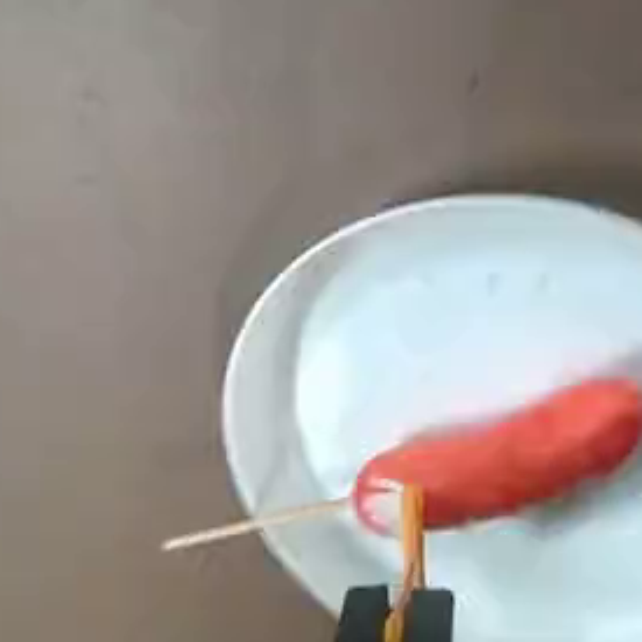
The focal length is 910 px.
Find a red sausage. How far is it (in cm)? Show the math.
Pixel: (512, 447)
Edges: (489, 417), (520, 511)
Size in the image = √((520 - 489)² + (511 - 417)²) = 99 px
Actual size ≈ 3.0 cm
Depth = focal length · actual size / size in the image = 910 · 3.0 / 99 = 27.6 cm
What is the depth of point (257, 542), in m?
0.339
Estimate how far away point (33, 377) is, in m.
0.326
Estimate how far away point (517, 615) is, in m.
0.317
